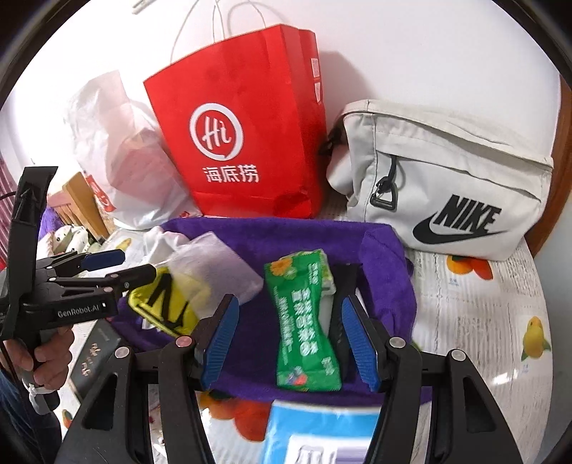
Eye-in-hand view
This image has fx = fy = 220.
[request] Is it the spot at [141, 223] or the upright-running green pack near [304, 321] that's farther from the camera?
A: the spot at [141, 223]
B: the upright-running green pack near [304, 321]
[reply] A
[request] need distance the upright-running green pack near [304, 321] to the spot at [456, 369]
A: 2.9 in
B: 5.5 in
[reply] B
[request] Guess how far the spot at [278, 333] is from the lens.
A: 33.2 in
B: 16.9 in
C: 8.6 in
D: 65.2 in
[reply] C
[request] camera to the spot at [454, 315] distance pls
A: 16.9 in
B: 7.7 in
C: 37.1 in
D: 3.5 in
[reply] B
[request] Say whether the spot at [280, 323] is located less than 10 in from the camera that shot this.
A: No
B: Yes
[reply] B
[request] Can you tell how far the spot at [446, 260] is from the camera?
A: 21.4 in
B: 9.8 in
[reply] B
